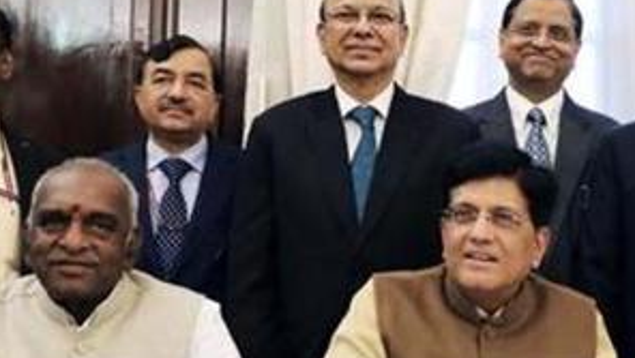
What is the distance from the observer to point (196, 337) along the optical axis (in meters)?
2.83

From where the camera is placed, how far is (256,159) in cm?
341

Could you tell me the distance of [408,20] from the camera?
426cm

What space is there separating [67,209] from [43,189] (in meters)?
0.07

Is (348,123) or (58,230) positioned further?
(348,123)

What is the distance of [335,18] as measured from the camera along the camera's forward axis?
3465 mm

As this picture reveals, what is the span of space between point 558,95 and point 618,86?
0.69m

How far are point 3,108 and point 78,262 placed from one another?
1827 millimetres

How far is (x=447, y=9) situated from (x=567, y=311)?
155cm

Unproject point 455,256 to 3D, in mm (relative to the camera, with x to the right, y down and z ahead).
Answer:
(274, 153, 2888)

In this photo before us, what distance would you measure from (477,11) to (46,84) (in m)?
1.35

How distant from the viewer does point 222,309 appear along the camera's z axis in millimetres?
3354

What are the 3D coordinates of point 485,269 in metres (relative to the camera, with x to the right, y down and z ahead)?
(0.33, 0.18, 2.85)

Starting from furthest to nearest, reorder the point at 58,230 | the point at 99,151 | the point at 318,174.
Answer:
the point at 99,151 → the point at 318,174 → the point at 58,230

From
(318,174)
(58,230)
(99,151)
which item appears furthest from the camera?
(99,151)

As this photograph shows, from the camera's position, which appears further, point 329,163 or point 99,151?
point 99,151

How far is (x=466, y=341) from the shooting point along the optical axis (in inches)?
114

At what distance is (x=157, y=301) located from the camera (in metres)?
2.87

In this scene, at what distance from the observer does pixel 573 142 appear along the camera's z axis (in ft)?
12.3

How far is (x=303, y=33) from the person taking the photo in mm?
4273

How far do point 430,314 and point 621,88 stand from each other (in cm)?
176

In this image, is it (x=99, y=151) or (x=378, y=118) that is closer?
(x=378, y=118)

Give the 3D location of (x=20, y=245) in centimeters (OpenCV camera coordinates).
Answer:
(-68, 15, 338)
